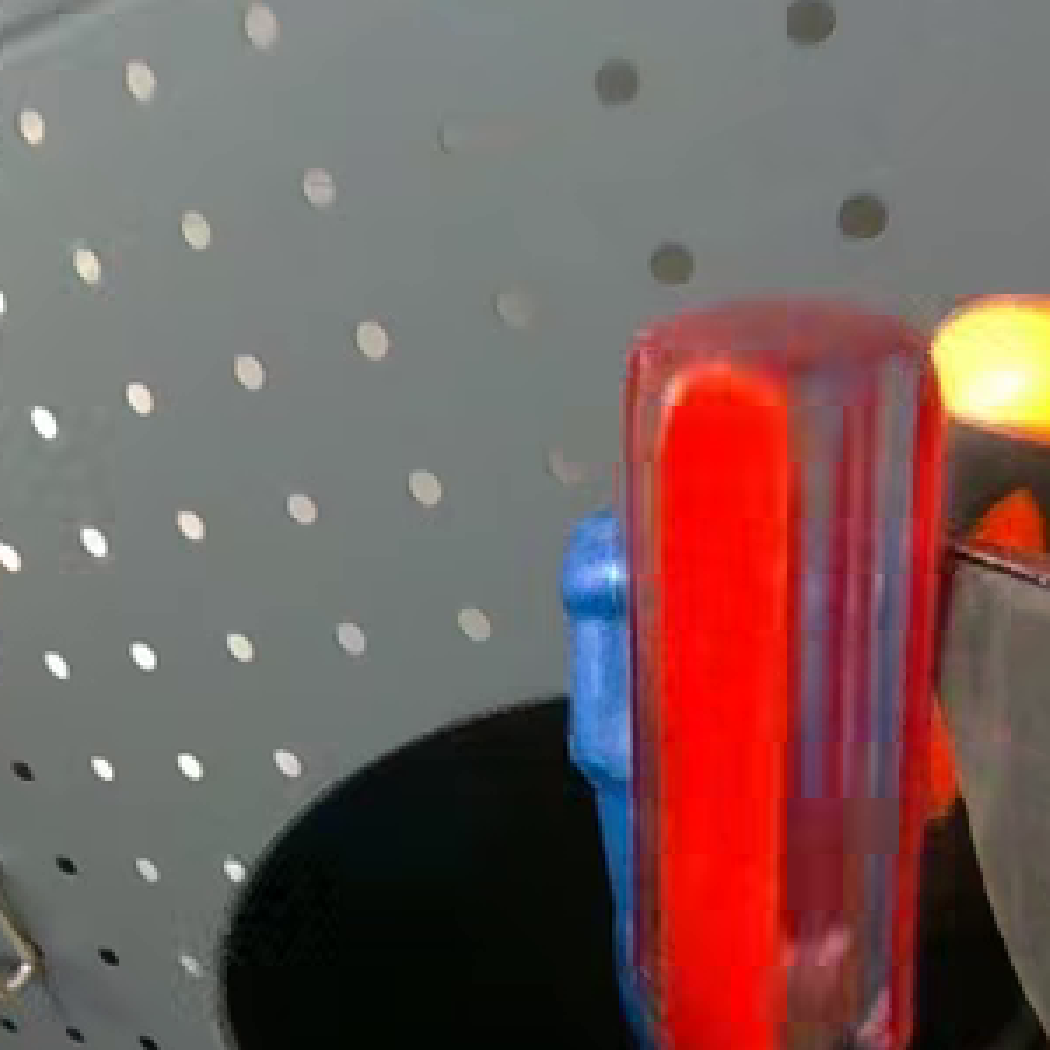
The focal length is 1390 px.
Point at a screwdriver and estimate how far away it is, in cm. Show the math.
Position in the image: (785, 428)
Edge pixels: (635, 759), (925, 759)
Size in pixels = 925 - 635 = 290 px
Real size: about 2.1 cm
Depth = focal length * real size / size in pixels = 1390 * 2.1 / 290 = 10.1 cm
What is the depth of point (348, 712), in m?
0.254
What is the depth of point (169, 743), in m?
0.282
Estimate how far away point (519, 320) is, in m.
0.212
